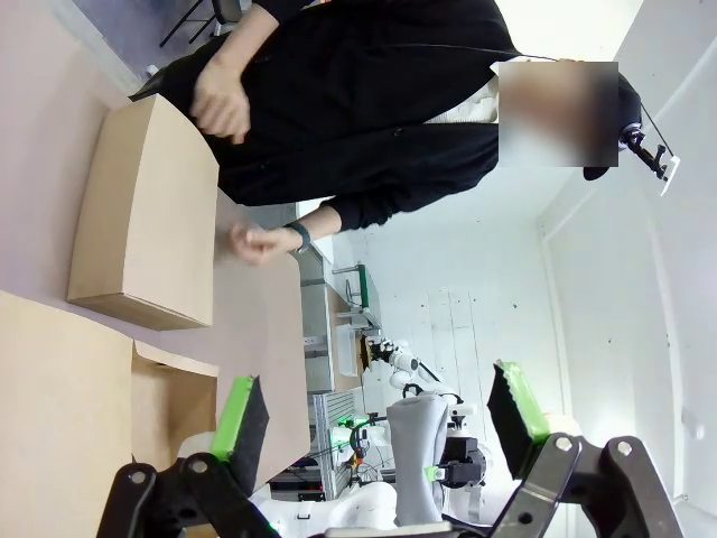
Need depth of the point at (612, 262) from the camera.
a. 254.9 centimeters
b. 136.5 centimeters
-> a
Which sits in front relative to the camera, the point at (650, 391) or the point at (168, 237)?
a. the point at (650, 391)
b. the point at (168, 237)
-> b
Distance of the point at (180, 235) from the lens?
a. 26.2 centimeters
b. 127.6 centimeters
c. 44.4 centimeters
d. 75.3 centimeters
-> c
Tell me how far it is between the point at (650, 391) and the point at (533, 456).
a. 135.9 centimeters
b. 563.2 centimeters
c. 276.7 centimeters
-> c
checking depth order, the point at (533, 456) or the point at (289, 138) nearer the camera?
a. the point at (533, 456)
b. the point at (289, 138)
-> a
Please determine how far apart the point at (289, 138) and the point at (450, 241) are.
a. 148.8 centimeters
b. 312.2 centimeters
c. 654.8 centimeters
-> b
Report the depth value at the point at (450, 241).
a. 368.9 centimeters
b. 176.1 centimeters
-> a
